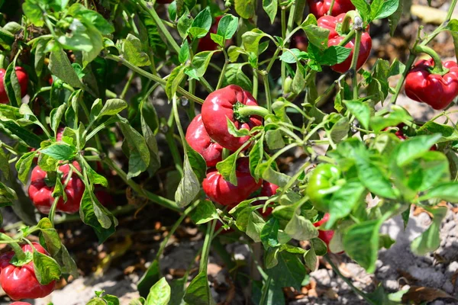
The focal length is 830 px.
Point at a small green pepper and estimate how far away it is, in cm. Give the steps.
Position in the image: (323, 185)
Edges: (317, 209), (329, 164)
Span in the image = √((329 - 317)² + (209 - 164)²) = 47 px
Real span ≈ 4.6 cm
Distance = focal length · real span / span in the image = 830 · 4.6 / 47 = 81.2 cm
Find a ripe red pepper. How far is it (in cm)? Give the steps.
Position in the image: (225, 110)
Edges: (227, 148), (230, 85)
Span in the image = √((230 - 227)² + (148 - 85)²) = 63 px
Real span ≈ 7.7 cm
Distance = focal length · real span / span in the image = 830 · 7.7 / 63 = 101.4 cm
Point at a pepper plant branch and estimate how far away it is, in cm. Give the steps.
Position in the image: (153, 77)
Edges: (107, 54), (203, 102)
Span in the image = √((203 - 107)² + (102 - 54)²) = 107 px
Real span ≈ 13.5 cm
Distance = focal length · real span / span in the image = 830 · 13.5 / 107 = 104.7 cm
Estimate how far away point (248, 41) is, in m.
0.997
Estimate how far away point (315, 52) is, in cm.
100.3
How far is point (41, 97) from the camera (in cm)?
123.5
